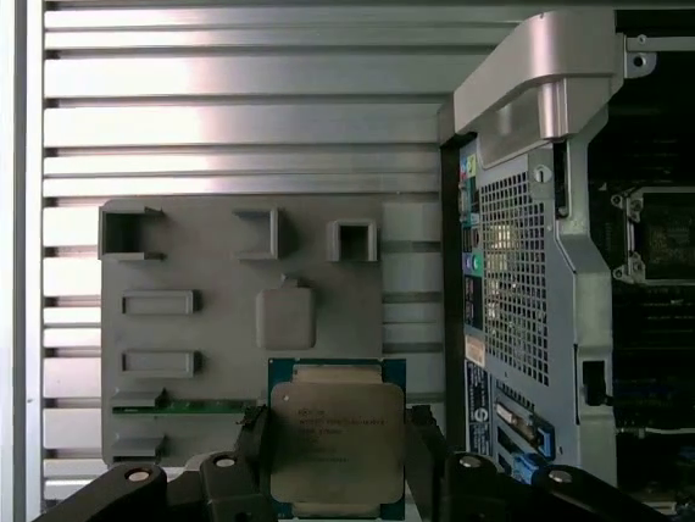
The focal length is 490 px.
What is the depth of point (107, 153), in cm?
38.7
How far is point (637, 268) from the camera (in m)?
0.36
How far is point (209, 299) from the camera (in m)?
0.38
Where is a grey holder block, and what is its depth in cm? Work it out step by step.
Location: (351, 239)
Endpoints: (327, 240), (377, 240)
Apparent size = 377 - 327 = 50 px
Real size ~ 3.5 cm
Depth = focal length * real size / apparent size = 490 * 3.5 / 50 = 34.3 cm
